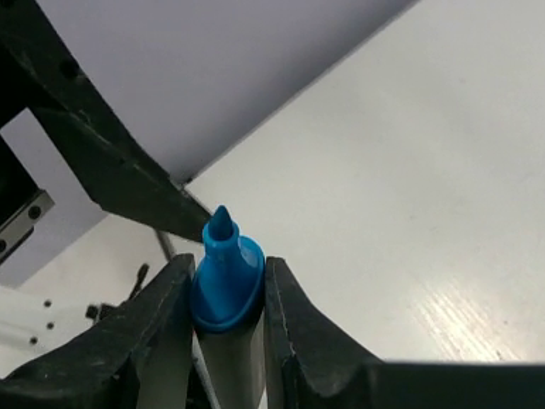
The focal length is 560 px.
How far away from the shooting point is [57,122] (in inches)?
7.89

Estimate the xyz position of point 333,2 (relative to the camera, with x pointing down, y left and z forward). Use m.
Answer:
(-0.279, -0.083, 0.763)

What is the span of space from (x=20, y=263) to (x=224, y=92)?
0.40 m

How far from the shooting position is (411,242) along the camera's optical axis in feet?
1.93

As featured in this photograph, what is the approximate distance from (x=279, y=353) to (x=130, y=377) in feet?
0.09

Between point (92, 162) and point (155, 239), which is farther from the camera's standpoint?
point (155, 239)

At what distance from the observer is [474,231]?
0.56m

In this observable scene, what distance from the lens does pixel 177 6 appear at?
674mm

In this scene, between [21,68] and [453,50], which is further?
[453,50]

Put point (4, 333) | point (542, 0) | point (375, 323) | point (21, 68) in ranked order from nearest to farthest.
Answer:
point (21, 68), point (4, 333), point (375, 323), point (542, 0)

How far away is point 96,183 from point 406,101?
1.756 feet

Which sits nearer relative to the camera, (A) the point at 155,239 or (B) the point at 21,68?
(B) the point at 21,68

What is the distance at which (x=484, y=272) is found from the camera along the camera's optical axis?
53.7 cm

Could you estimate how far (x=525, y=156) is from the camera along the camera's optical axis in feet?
1.89

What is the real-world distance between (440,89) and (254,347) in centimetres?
63.7

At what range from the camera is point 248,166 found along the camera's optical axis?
758 mm

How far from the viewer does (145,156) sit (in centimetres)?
19.7

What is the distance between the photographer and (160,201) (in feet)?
0.66

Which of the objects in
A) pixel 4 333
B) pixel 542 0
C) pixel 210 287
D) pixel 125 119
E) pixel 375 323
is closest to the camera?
pixel 210 287

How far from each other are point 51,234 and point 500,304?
61.9 centimetres

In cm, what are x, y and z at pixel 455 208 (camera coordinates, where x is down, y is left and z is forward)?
(0.4, -18.9, 58.4)

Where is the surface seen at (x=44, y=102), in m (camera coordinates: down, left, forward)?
(-0.037, 0.082, 0.196)

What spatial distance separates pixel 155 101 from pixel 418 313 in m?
0.44
